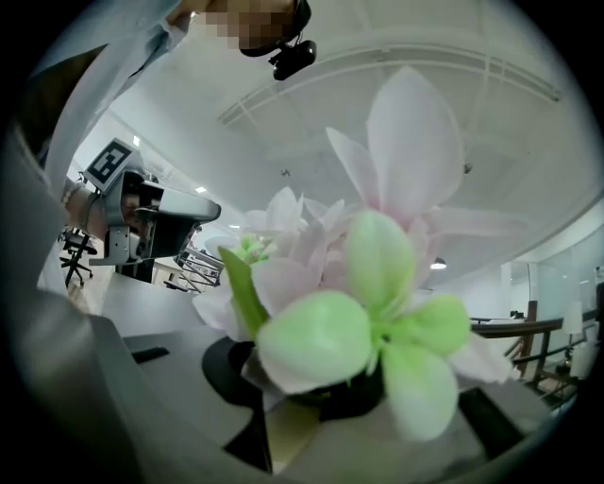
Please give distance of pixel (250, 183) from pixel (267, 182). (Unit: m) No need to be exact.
0.44
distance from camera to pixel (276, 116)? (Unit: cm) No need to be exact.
214
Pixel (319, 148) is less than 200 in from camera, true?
yes
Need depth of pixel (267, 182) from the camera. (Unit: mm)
3473
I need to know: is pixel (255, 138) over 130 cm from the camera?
yes
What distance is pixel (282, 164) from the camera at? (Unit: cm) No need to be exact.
327
